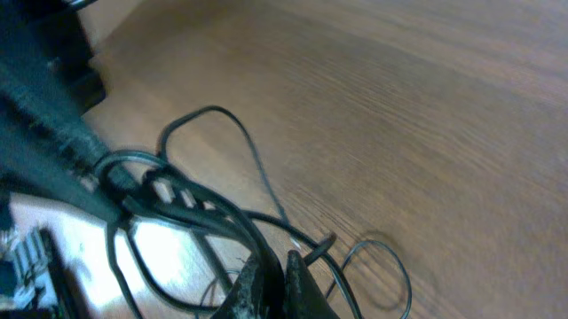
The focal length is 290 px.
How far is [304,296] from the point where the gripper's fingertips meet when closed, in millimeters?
33

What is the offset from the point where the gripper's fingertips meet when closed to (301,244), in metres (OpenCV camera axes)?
(0.024, 0.068, 0.251)

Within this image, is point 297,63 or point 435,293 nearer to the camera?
point 435,293

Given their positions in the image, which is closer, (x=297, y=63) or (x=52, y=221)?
(x=297, y=63)

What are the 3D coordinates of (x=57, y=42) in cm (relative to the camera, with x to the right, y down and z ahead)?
(-10.4, -5.4, 13.3)

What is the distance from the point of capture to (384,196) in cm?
33.3

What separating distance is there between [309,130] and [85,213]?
1.113 ft

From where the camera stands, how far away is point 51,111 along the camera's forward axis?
8.9 cm

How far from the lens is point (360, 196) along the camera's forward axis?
1.126ft

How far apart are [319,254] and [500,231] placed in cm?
18.3

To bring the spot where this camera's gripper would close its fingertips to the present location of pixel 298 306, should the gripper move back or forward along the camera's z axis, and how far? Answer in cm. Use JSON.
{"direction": "back", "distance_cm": 3.5}

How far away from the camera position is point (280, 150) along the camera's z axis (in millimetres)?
411

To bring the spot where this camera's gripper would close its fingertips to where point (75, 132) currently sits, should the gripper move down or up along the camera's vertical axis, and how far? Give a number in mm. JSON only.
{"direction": "up", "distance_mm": 43}

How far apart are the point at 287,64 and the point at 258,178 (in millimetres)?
201

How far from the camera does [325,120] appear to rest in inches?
15.92

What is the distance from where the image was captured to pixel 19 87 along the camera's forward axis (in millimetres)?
86

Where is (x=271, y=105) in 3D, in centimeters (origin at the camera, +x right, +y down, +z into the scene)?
(-1.6, -8.4, 45.3)

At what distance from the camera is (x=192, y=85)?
54.4cm

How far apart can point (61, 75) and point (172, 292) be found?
0.335 m

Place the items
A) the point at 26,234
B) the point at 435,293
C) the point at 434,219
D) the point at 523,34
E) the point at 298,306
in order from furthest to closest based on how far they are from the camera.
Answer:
the point at 26,234
the point at 523,34
the point at 434,219
the point at 435,293
the point at 298,306

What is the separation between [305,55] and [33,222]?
0.606 metres

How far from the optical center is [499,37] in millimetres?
359

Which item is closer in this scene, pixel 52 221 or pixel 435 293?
pixel 435 293

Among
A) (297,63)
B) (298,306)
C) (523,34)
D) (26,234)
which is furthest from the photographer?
(26,234)

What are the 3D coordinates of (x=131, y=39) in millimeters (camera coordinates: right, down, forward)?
(-368, -294, 703)

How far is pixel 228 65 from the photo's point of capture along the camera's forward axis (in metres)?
0.530

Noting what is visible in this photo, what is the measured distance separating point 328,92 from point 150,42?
48.1 centimetres
